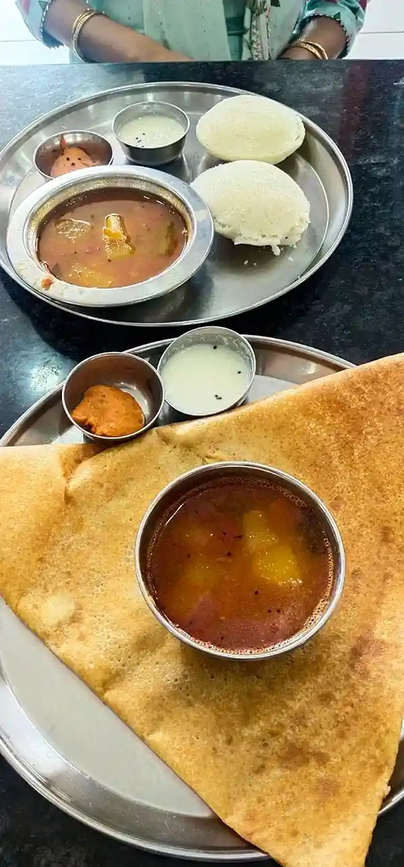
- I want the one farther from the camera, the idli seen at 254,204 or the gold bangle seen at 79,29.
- the gold bangle
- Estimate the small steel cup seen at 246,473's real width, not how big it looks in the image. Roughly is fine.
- 10 centimeters
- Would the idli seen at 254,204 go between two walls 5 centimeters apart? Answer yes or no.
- no
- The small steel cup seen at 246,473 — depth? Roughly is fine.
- 45 centimeters
